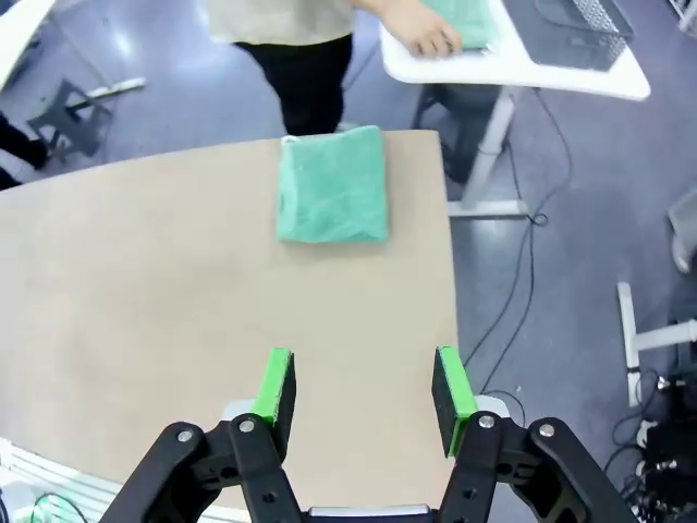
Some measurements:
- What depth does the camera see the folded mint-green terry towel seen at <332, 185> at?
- about 23.4 inches
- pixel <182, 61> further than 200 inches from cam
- no
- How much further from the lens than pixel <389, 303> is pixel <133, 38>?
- about 60.8 inches
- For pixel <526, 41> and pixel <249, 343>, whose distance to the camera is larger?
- pixel <526, 41>
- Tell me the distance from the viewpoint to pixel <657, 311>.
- about 50.7 inches
